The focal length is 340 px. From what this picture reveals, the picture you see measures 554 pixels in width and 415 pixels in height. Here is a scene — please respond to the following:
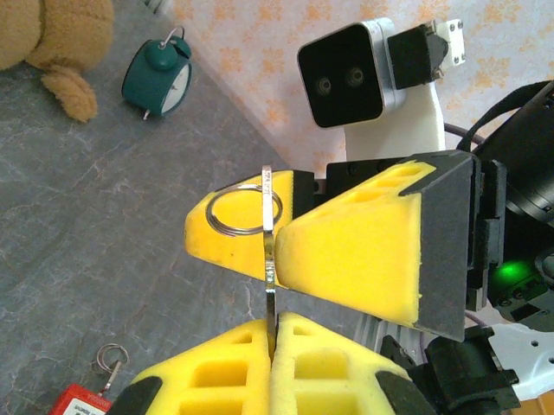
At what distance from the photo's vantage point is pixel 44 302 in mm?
241

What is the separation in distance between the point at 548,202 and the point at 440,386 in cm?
27.7

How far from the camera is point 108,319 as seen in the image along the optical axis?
0.26 m

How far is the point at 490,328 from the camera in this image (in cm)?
36.6

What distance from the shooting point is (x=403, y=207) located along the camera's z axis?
8.4 centimetres

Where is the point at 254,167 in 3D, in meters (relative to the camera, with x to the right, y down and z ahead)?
(-0.029, -0.068, 0.563)

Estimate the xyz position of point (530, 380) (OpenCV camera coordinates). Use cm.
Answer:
(24.8, 16.7, 32.6)

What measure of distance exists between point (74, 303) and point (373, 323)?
0.42m

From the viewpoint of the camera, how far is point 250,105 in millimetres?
705

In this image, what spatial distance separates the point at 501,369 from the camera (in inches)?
13.28

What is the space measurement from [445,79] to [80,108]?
53.0 cm

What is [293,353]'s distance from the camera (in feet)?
0.23

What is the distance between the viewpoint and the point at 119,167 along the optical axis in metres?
0.36

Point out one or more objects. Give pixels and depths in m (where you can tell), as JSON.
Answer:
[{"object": "padlock", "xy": [82, 402], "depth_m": 0.205}, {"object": "key", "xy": [270, 259]}]

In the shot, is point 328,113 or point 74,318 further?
point 74,318

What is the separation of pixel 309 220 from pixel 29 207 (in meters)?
0.28

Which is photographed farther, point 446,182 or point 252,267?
point 252,267

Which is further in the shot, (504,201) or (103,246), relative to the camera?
(103,246)
